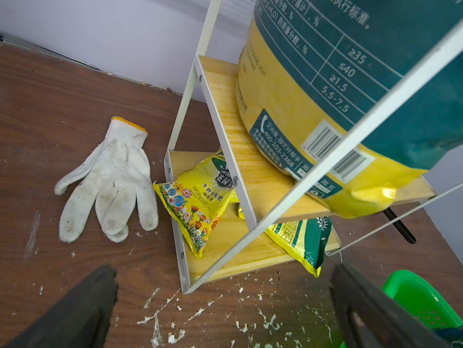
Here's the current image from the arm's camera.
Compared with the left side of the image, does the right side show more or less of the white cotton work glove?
Less

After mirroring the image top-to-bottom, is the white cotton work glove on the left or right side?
Left

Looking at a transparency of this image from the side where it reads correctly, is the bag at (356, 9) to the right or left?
Right

